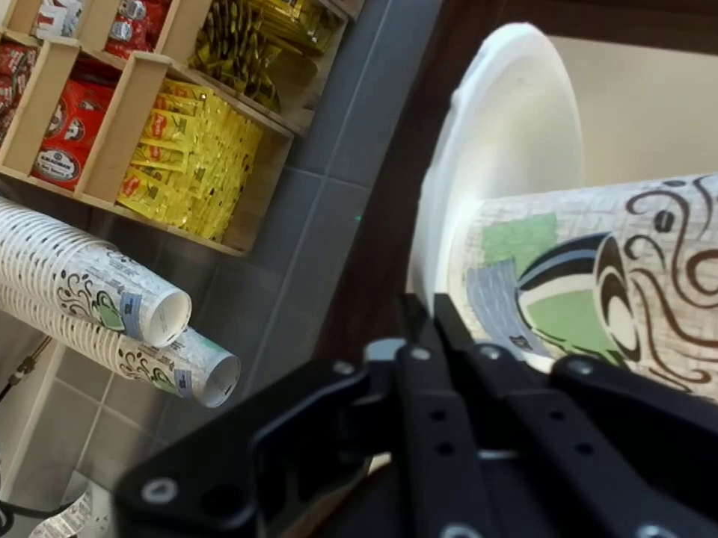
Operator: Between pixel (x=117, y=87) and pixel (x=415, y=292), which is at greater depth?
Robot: Pixel (x=117, y=87)
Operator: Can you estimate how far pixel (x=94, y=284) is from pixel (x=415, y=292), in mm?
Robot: Around 440 millimetres
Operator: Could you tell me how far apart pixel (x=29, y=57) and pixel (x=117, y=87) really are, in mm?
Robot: Around 179 millimetres
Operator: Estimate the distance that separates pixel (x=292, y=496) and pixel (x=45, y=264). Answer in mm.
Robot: Around 519 millimetres
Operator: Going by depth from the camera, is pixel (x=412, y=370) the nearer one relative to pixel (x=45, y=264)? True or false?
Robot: True
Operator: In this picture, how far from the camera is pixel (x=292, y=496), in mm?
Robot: Around 106 millimetres
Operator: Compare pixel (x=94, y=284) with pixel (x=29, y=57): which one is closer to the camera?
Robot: Pixel (x=94, y=284)
